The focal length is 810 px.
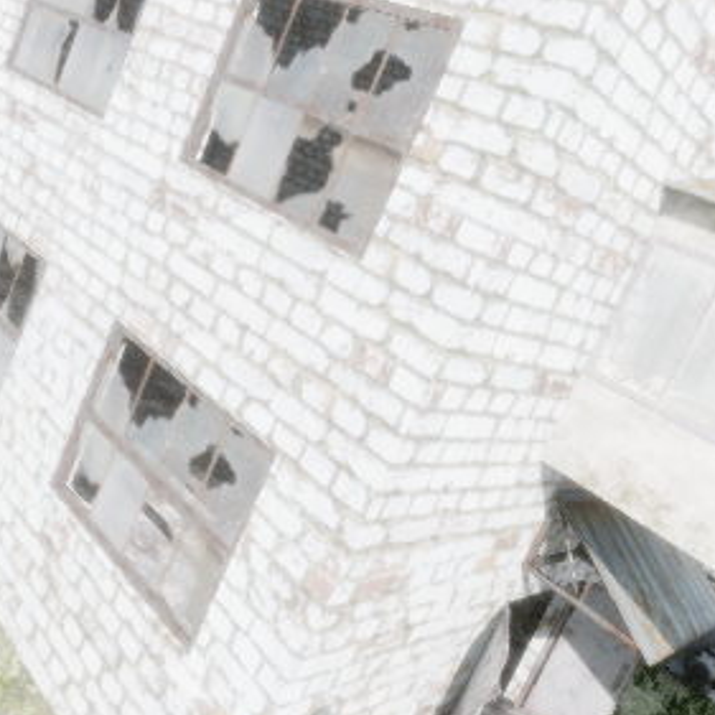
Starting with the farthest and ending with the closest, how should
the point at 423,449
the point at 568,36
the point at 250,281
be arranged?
the point at 250,281
the point at 423,449
the point at 568,36

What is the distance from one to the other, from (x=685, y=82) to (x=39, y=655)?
879 cm

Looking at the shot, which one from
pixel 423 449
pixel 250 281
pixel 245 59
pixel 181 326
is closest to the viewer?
pixel 423 449

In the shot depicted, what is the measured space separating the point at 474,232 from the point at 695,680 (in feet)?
42.5

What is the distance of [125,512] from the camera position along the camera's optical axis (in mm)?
12404

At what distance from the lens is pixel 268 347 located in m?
7.43

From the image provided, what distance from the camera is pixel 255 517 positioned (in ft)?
24.1

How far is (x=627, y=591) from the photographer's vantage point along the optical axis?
9.11 meters

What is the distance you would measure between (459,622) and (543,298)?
3879mm

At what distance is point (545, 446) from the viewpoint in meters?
8.50

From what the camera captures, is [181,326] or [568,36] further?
[181,326]

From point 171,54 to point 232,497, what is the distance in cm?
807

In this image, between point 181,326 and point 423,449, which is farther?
point 181,326

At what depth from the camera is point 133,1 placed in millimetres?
22032

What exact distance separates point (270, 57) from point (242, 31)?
45.7ft

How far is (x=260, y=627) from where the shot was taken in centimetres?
718

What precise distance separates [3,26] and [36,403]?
5.62 meters

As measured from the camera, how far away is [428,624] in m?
8.41

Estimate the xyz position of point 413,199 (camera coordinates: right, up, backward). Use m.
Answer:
(0.45, 1.30, -6.57)

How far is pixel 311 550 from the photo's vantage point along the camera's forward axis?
691cm

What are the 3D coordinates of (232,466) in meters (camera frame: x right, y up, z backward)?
(-2.37, -2.03, -15.60)

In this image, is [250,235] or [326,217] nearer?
[250,235]

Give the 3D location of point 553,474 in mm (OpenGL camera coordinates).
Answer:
(2121, -1245, -8989)
